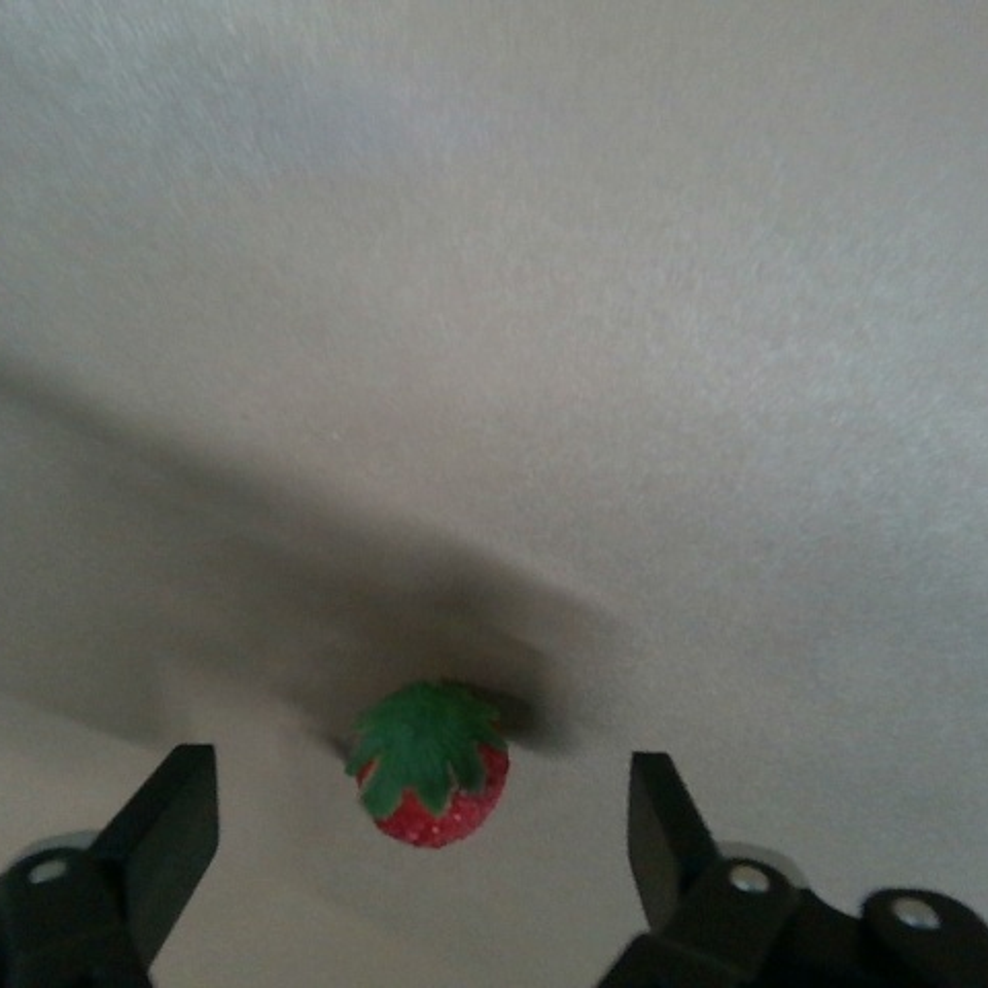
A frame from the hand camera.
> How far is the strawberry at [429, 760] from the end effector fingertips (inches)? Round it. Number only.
1
